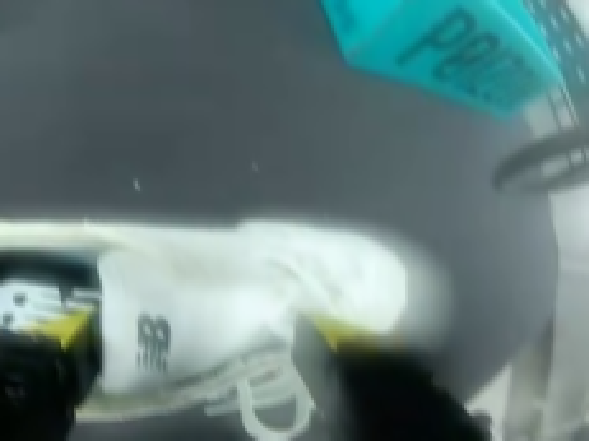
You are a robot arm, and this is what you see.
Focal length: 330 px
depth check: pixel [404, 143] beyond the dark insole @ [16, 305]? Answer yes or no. Yes.
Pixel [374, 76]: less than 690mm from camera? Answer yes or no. Yes.
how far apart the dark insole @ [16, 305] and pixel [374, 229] 261mm.
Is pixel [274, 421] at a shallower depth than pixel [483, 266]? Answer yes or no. Yes.
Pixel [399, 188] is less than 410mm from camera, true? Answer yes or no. Yes.
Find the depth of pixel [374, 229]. 283mm.
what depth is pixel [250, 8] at 271mm.
